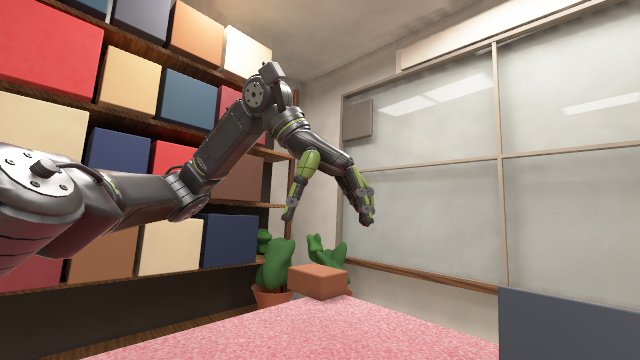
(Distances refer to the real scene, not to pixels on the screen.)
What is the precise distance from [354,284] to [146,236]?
194.7 cm

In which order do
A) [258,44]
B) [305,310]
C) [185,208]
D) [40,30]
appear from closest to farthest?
[185,208] → [305,310] → [40,30] → [258,44]

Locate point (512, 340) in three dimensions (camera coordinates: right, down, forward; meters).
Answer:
(0.312, 0.261, 0.409)

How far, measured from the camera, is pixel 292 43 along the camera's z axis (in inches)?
110.87

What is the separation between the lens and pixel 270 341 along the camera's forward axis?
24.35 inches

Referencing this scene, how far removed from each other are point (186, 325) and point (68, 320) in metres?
0.763

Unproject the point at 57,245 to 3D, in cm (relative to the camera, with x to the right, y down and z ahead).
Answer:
(-27.9, 7.0, 26.7)

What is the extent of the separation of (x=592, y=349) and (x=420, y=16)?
2.729 meters

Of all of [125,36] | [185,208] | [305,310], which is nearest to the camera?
[185,208]

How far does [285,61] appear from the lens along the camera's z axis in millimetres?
3158

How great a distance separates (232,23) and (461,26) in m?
2.149

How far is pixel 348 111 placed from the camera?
2.883 m

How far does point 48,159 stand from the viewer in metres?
0.243

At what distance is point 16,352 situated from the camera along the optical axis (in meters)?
1.523

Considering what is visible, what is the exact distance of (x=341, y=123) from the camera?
2.910 m

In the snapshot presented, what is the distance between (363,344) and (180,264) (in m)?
1.557

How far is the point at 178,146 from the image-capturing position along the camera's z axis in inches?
69.93

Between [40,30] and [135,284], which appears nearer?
[40,30]

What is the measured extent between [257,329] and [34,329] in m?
1.931

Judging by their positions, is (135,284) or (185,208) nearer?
(185,208)

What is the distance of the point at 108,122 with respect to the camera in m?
1.761

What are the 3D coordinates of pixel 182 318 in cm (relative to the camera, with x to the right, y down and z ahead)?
(-119.1, 120.0, 218.2)

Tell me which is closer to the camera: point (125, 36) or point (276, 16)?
point (125, 36)
